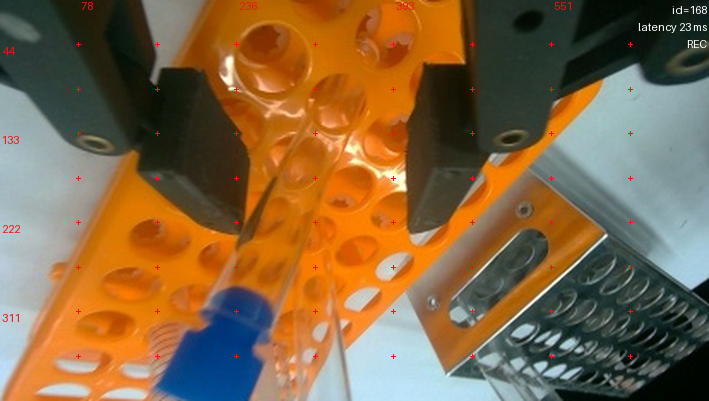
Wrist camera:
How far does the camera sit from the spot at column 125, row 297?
12.9 centimetres or so.
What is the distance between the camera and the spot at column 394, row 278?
Estimated at 16.7 centimetres.
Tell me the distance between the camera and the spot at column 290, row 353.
It's about 17.5 centimetres away.
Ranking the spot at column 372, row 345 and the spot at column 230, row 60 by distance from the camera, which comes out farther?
The spot at column 372, row 345, I'd say.
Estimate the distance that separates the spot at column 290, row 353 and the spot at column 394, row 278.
Looks like 6.1 centimetres.
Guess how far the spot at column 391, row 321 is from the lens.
Maybe 27.6 centimetres.
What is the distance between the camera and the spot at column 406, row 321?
It's about 28.2 centimetres away.
